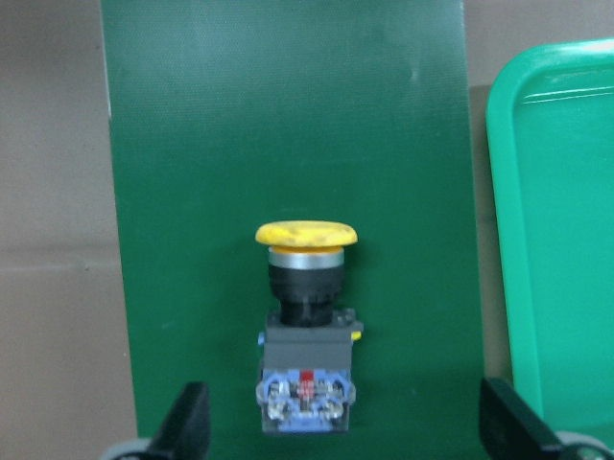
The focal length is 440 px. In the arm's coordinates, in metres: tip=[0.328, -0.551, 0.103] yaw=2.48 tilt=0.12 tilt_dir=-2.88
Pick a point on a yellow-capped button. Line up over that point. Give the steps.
Yellow-capped button: at (305, 317)
Where the gripper would land: (341, 389)
Error right in the picture ≈ -0.012 m
Error up in the picture ≈ 0.026 m
Picture right, in the arm's axes = (cos(yaw), sin(yaw)) = (cos(2.48), sin(2.48)) = (-0.789, 0.614)
Picture up, in the arm's axes = (-sin(yaw), cos(yaw)) = (-0.614, -0.789)
Move = error right × picture right + error up × picture up = -0.012 × (-0.789, 0.614) + 0.026 × (-0.614, -0.789) = (-0.006, -0.028) m
New position = tip + move = (0.328, -0.551) + (-0.006, -0.028) = (0.322, -0.579) m
Length of the move = √((-0.006)² + (-0.028)²) = 0.029 m
Lined up before moving (within 0.02 m)? 0.029 ≥ 0.02, so no
